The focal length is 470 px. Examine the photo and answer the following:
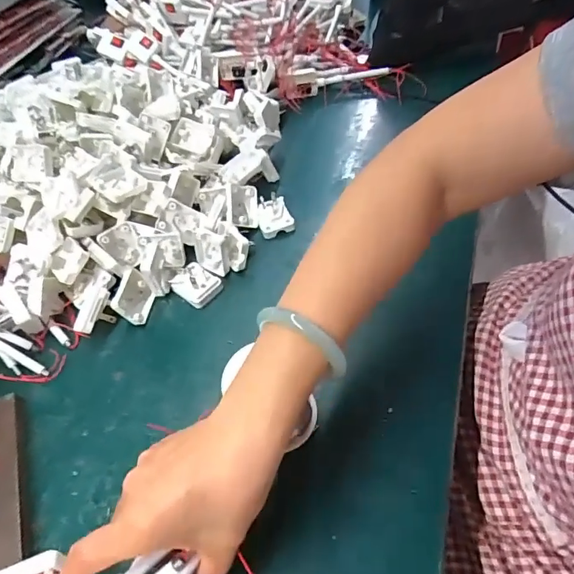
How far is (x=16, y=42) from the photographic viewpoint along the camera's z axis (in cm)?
77.6

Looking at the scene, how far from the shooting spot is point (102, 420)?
0.413m

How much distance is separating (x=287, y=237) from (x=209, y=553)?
33.0cm

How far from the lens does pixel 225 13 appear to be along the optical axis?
726 mm

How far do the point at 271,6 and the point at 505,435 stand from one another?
2.201ft

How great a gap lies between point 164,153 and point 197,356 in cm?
27.8

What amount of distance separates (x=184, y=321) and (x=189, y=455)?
0.696 feet

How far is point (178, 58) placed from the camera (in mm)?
744

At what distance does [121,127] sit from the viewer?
0.553 metres

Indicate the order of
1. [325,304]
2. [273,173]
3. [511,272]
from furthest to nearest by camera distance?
[273,173]
[511,272]
[325,304]

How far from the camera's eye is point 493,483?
0.404 m

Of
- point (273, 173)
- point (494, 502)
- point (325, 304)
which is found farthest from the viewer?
point (273, 173)

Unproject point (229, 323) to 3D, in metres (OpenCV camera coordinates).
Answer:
(-0.056, 0.036, 0.459)

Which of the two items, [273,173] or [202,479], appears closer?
[202,479]

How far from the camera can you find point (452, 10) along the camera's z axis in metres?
0.666

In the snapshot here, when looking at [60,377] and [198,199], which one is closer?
[60,377]

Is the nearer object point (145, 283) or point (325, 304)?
point (325, 304)

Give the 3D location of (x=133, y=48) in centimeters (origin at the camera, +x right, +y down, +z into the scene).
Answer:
(-24.4, -38.0, 74.5)

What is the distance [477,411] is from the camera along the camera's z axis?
0.420m

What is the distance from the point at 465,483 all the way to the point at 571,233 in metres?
0.707

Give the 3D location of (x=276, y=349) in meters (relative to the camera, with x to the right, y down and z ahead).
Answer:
(-0.006, 0.038, 0.288)

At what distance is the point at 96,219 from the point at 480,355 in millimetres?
419

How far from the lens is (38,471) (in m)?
0.394
